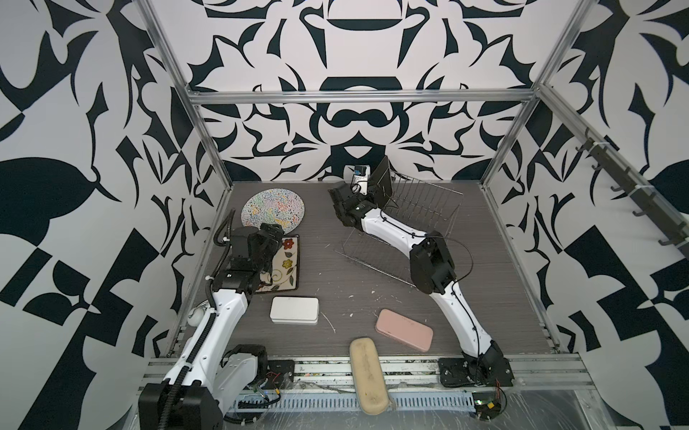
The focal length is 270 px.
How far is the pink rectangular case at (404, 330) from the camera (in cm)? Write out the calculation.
Opposite edges: (399, 343), (409, 317)
Actual size: about 7.9 cm
Size in the image = sqrt((409 - 399)^2 + (343 - 317)^2) = 28 px
Distance from the camera = focal length * actual size / size in the image = 270 * 7.9 / 28 = 76.2 cm
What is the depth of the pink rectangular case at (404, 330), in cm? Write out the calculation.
Opposite edges: (376, 319), (432, 340)
Actual size: about 17.1 cm
Size in the image = sqrt((432 - 376)^2 + (340 - 319)^2) = 60 px
Distance from the camera = focal length * actual size / size in the image = 270 * 17.1 / 60 = 77.0 cm
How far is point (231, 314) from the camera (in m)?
0.513
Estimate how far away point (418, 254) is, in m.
0.605
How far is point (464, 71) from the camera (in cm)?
91.8
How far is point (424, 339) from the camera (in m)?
0.794
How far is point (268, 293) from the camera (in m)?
0.875
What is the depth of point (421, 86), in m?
0.960
